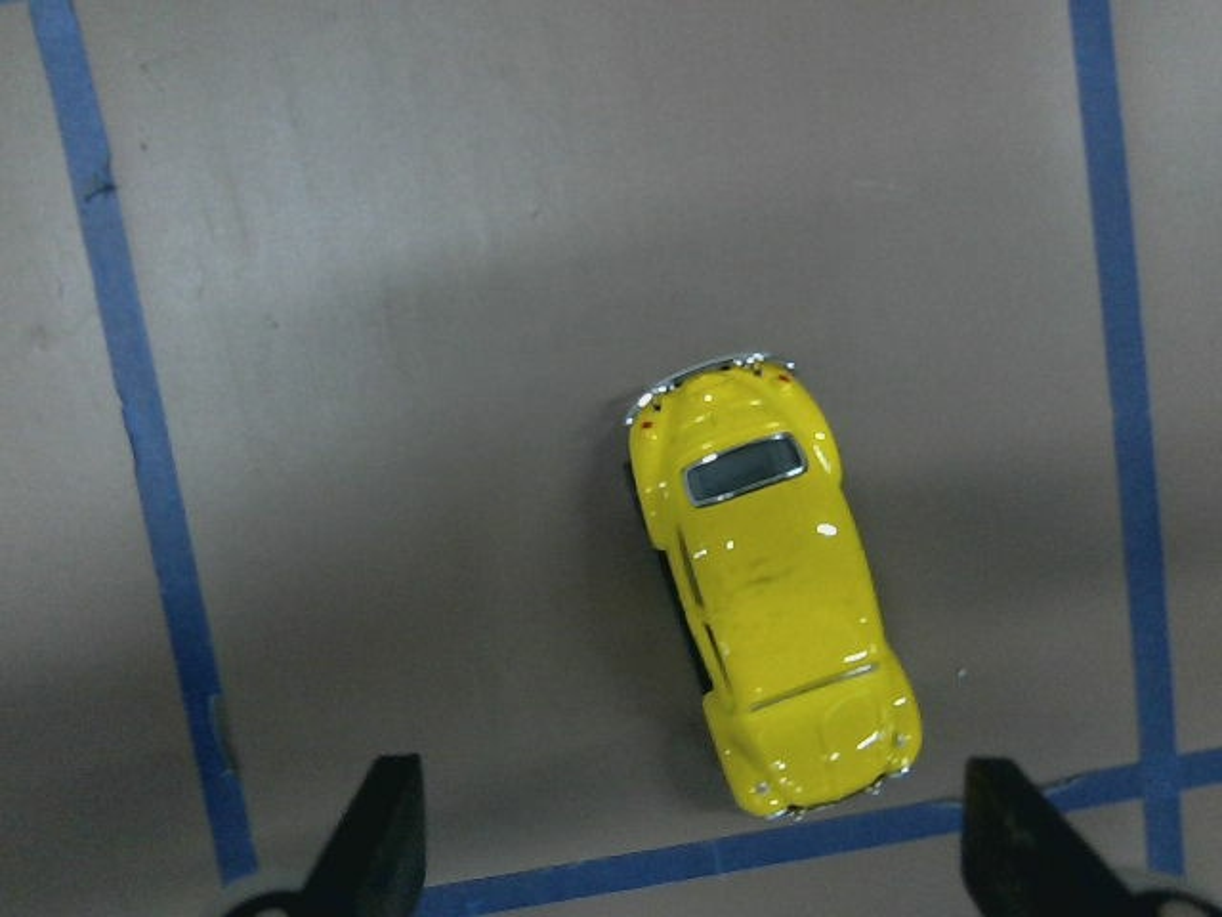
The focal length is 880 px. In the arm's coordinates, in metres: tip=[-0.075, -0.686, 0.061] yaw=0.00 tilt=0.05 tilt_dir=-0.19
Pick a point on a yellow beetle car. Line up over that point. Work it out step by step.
Yellow beetle car: pixel (812, 715)
Going straight down, the gripper lands at: (654, 664)
Offset right in the picture ≈ 0.034 m
Offset up in the picture ≈ -0.005 m
Picture right, in the arm's axes = (cos(yaw), sin(yaw)) = (cos(0.00), sin(0.00)) = (1.000, 0.000)
Picture up, in the arm's axes = (-sin(yaw), cos(yaw)) = (0.000, 1.000)
Move = offset right × picture right + offset up × picture up = 0.034 × (1.000, 0.000) + (-0.005) × (0.000, 1.000) = (0.034, -0.005) m
New position = tip + move = (-0.075, -0.686) + (0.034, -0.005) = (-0.041, -0.691) m
Length of the move = √(0.034² + (-0.005)²) = 0.034 m
Lined up already (within 0.02 m)? 0.034 ≥ 0.02, so no
